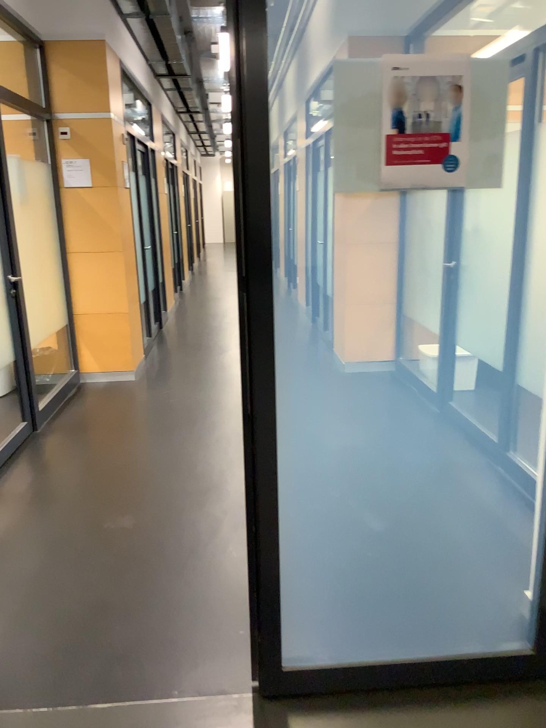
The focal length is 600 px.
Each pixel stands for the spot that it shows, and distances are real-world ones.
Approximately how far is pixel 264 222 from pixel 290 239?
8 centimetres

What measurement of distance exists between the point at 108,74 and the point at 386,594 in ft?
14.1

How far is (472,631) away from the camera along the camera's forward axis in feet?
5.83

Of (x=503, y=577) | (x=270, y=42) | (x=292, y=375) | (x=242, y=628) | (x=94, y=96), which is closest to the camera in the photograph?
(x=270, y=42)

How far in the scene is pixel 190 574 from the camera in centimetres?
239

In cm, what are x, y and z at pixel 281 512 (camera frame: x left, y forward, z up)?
(-3, 162, -42)

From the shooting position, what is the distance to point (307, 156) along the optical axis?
1.42 m

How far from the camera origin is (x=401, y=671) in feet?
5.88

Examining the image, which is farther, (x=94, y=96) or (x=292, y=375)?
(x=94, y=96)

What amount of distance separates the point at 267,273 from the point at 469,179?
0.53 m

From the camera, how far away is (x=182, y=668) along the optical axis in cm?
191

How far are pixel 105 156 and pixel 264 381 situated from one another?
3709mm

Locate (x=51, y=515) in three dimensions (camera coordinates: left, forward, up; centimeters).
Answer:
(106, 289, -76)

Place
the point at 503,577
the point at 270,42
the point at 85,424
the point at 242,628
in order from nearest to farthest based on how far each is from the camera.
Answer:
the point at 270,42
the point at 503,577
the point at 242,628
the point at 85,424

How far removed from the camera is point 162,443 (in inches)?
146

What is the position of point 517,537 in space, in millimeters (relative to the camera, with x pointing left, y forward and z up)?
(-686, 1682, -506)

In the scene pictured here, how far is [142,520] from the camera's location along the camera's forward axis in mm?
2809

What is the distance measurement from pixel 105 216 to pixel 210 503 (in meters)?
2.76

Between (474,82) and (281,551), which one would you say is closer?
(474,82)

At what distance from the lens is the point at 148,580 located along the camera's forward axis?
2363 millimetres

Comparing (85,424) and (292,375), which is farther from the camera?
(85,424)

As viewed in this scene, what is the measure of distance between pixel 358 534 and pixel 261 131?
108 cm

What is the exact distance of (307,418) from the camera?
1.59 meters
